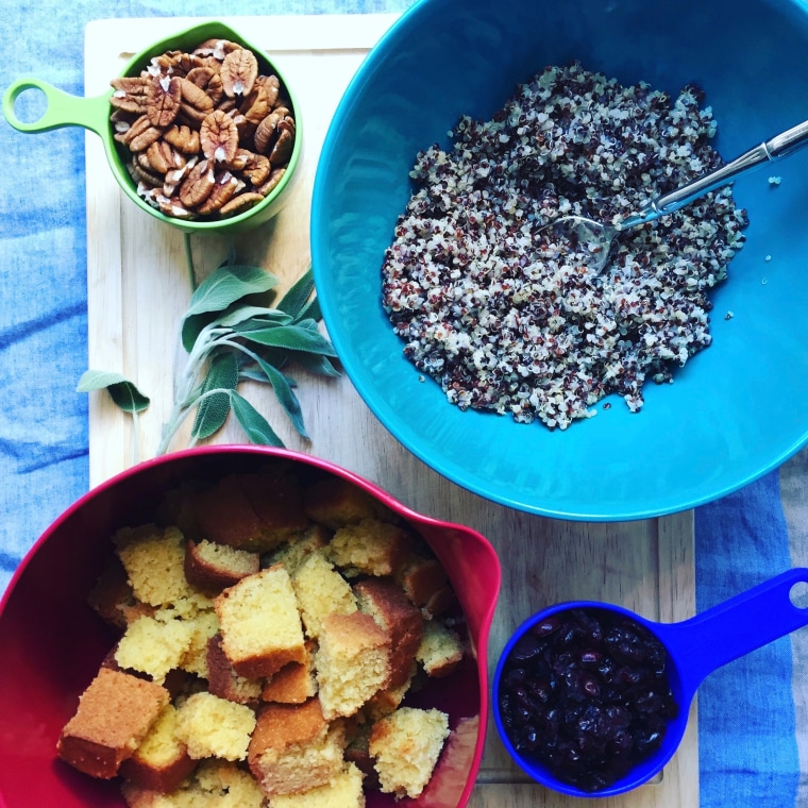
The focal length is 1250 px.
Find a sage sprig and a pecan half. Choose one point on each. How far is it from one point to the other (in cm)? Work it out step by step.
Sage sprig: pixel (235, 355), depth ≈ 61.8 cm
Pecan half: pixel (218, 137), depth ≈ 58.8 cm
Difference across the image ≈ 10.2 cm
Depth difference = 61.8 - 58.8 = 3.0 cm
Total distance = √(difference across the image² + depth difference²) = √(10.2² + 3.0²) = 10.6 cm
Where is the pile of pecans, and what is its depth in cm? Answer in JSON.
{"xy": [204, 131], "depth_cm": 58.9}
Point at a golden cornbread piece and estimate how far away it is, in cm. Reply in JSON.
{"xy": [202, 790], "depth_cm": 59.2}
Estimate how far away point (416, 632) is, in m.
0.58
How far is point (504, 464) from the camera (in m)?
0.57
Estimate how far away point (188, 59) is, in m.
0.59
